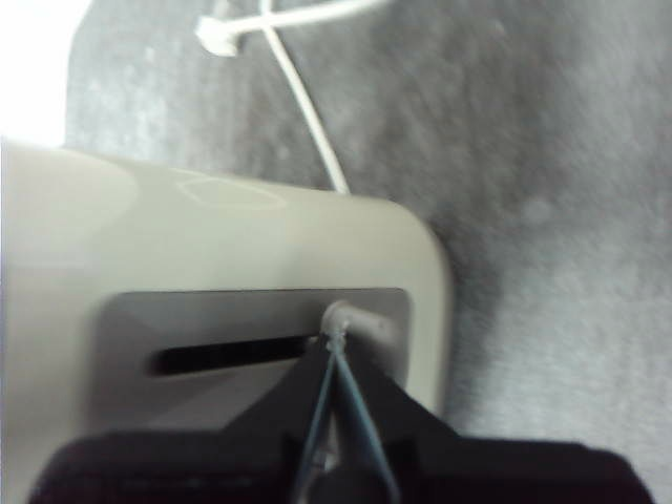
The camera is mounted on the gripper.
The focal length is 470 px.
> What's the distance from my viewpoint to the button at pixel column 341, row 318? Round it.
15 centimetres
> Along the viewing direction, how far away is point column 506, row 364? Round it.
20 centimetres
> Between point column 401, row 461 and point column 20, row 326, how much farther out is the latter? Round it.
3 centimetres
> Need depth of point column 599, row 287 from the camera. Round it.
17 centimetres
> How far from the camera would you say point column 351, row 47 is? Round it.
28 centimetres
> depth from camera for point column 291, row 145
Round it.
32 centimetres
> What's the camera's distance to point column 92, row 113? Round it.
71 centimetres
